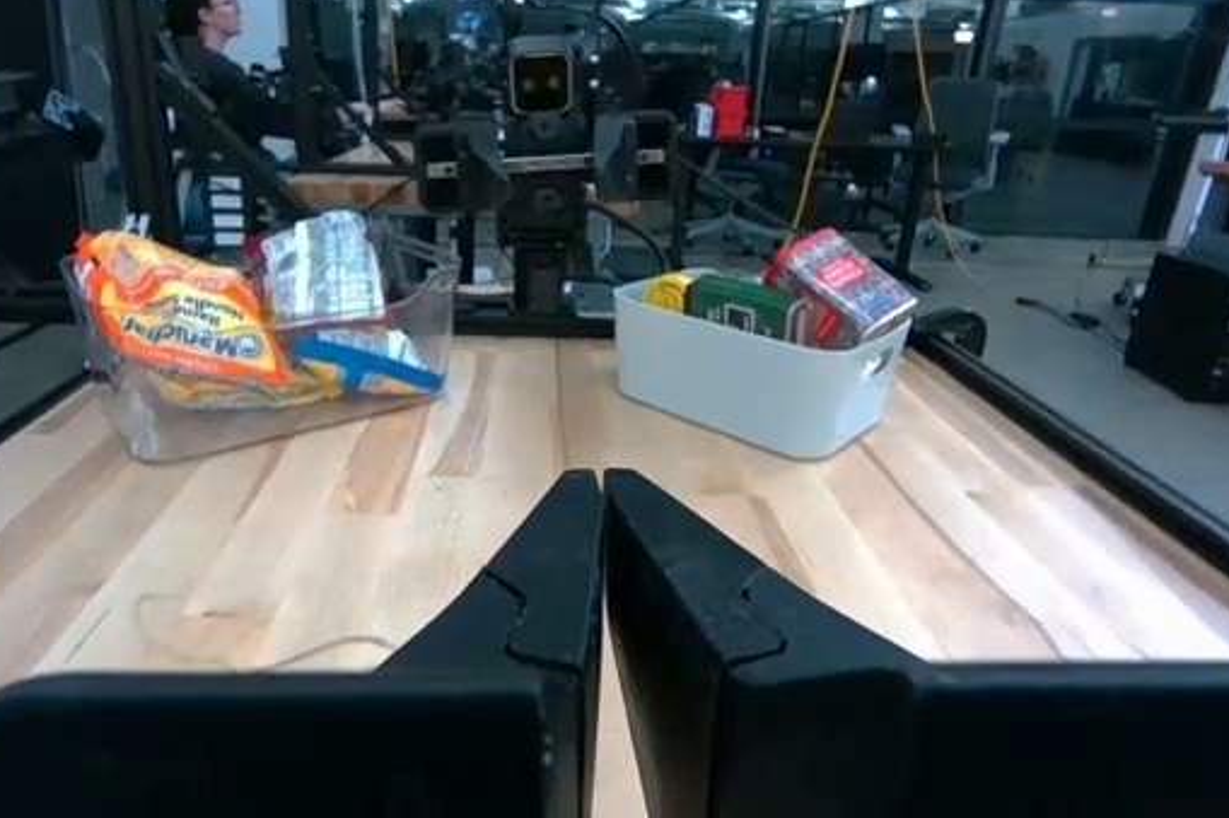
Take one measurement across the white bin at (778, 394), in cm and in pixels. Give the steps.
Physical span ≈ 19.7 cm
Opposite edges: (619, 356), (887, 395)
Span in pixels = √((887 - 619)² + (395 - 356)²) = 271 px
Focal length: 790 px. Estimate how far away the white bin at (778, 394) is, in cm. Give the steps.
Depth = focal length · physical span / span in pixels = 790 · 19.7 / 271 = 57.4 cm
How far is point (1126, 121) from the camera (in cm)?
466.7
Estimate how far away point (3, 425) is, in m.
0.542
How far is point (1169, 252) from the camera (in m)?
3.004
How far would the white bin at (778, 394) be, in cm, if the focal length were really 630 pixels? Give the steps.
Depth = focal length · physical span / span in pixels = 630 · 19.7 / 271 = 45.8 cm
